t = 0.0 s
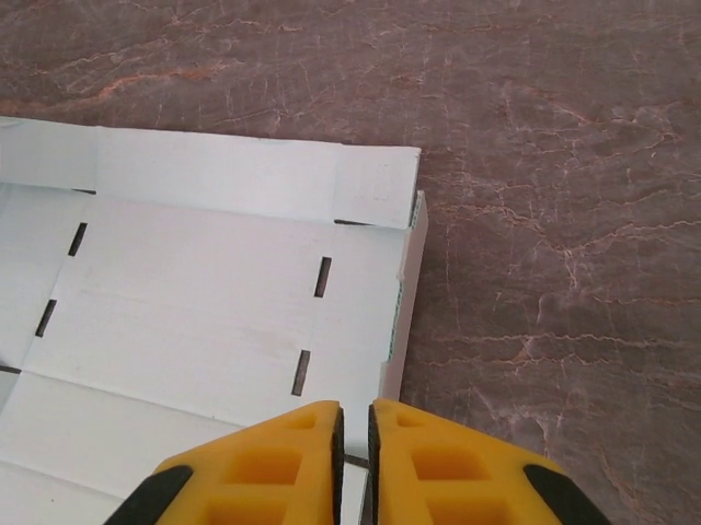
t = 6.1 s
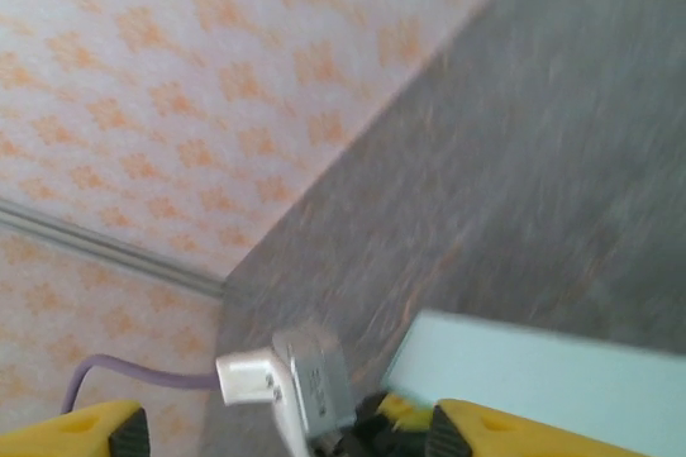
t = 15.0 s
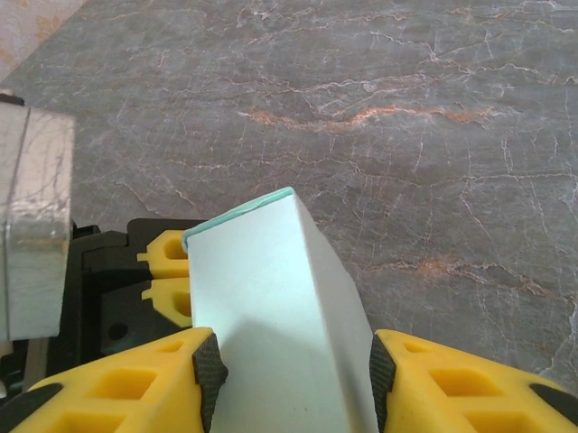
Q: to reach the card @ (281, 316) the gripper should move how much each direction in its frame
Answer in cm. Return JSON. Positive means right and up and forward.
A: {"right_cm": -0.3, "up_cm": 0.7, "forward_cm": 0.4}
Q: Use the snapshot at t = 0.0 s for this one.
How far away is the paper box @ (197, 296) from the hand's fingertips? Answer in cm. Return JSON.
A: {"value_cm": 14.6}
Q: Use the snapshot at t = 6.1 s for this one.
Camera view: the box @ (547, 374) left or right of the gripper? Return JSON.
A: {"value": "right"}
